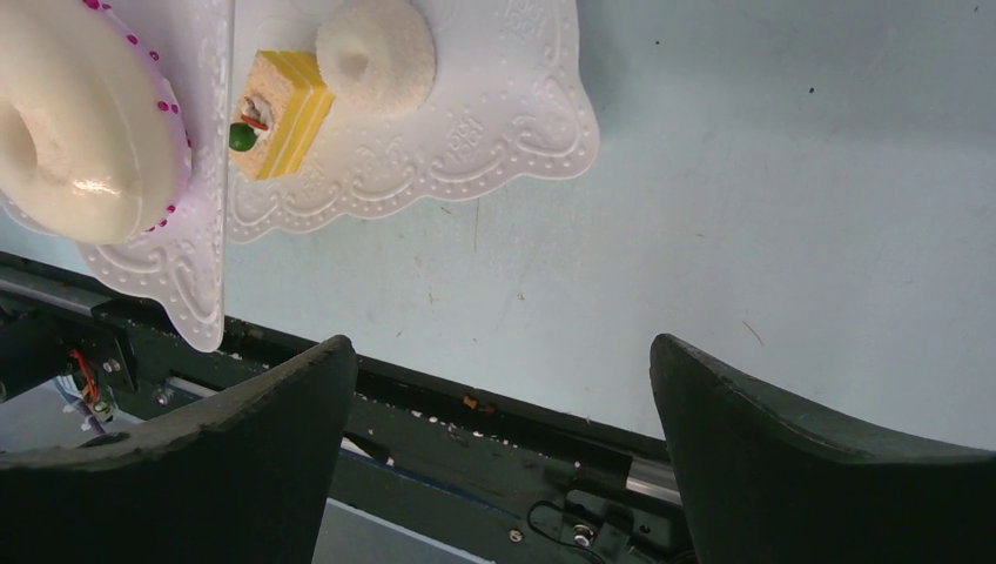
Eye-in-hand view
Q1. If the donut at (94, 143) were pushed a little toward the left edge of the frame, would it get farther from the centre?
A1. yes

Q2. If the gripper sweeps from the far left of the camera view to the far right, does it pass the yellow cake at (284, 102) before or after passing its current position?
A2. before

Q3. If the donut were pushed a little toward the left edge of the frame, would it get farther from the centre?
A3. yes

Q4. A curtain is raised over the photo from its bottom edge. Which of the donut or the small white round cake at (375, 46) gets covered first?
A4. the donut

